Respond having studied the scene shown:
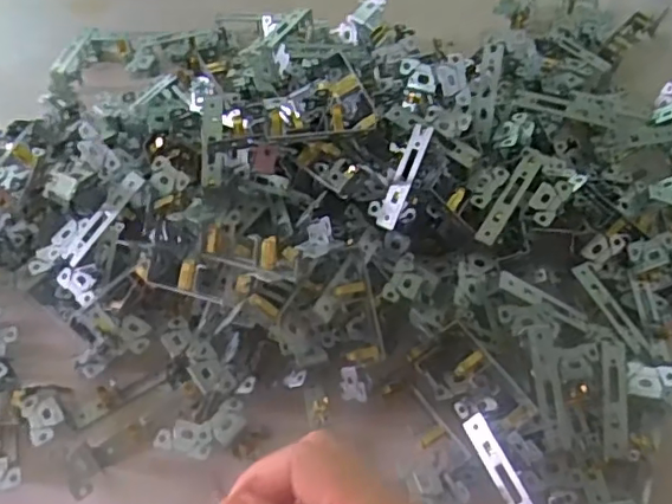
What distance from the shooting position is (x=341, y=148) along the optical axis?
454mm

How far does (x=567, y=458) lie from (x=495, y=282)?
0.354 ft

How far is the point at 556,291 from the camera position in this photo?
464 mm

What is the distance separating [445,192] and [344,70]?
0.112 m

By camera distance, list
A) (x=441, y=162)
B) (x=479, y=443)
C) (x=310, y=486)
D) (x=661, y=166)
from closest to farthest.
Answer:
(x=310, y=486), (x=479, y=443), (x=441, y=162), (x=661, y=166)

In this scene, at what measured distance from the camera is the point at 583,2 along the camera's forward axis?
0.650 metres

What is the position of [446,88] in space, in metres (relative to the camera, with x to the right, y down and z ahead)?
(0.069, -0.103, 0.419)

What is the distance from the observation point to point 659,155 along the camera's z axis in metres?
0.517

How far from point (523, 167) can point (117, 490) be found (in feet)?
1.053

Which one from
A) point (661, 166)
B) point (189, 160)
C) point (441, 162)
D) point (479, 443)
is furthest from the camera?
point (661, 166)

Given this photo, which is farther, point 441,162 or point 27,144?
point 27,144

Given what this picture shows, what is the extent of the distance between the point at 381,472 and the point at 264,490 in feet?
0.357

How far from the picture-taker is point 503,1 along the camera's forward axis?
0.651 meters

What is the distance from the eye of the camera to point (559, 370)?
37.5cm

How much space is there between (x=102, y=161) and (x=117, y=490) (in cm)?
19.9

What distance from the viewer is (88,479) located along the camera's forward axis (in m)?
0.385

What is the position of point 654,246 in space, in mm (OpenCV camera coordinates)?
(195, -3, 404)

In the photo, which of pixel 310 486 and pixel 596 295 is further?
pixel 596 295

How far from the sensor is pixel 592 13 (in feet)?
2.075

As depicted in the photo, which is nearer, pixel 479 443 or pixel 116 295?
pixel 479 443

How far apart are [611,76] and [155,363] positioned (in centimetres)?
44.8

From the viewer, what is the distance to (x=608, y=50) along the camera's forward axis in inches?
23.42

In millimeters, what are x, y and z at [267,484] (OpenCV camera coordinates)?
(-29, 99, 289)
